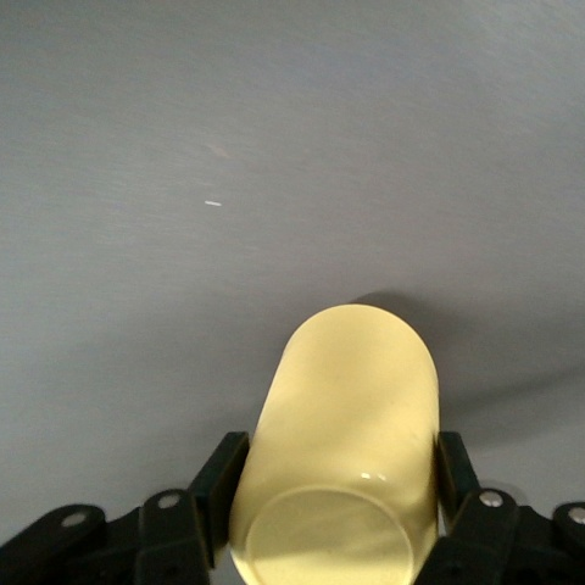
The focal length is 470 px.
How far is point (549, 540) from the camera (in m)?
0.10
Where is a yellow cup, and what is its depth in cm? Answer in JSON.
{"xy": [334, 502], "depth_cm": 11.1}
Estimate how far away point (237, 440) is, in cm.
14.9
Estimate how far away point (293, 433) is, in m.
0.12
